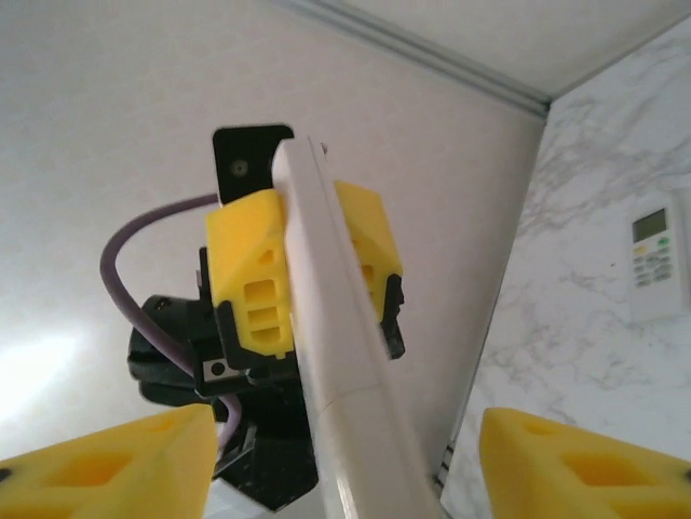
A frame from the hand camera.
Give the depth of point <325, 351> relative to the camera.

9.3 centimeters.

Give the depth of point <57, 307> relative to the camera.

65.4 centimeters.

Give the depth of point <22, 35> relative to the camera.

66.1 centimeters.

Give the depth of point <654, 32> relative to the camera.

55.5 centimeters.

Give the depth of point <505, 157> relative to the camera.

80.7 centimeters.

Give the depth of point <275, 61> relative to the camera.

73.2 centimeters.

distance from camera to point <86, 34>?

67.7 centimeters.

